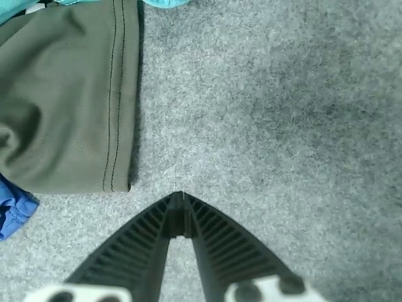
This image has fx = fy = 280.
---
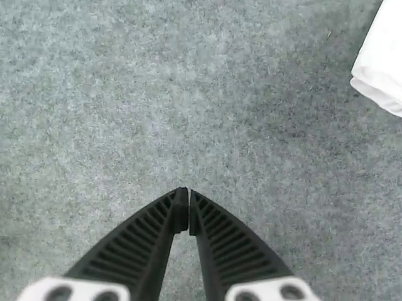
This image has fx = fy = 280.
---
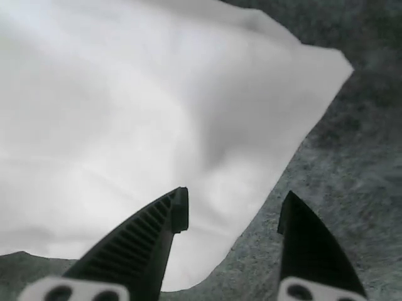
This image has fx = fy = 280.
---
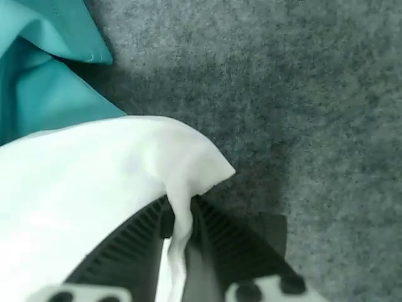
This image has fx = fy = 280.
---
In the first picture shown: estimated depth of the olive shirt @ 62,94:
21 cm.
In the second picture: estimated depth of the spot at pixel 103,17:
23 cm.
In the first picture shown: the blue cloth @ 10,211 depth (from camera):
23 cm.
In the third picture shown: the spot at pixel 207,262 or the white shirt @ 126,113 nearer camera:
The white shirt @ 126,113.
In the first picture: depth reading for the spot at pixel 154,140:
22 cm.
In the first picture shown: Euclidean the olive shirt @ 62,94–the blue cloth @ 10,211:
11 cm.
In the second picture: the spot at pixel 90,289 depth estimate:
7 cm.
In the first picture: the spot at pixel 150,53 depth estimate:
21 cm.
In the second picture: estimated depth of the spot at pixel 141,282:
8 cm.
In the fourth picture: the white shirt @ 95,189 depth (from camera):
16 cm.
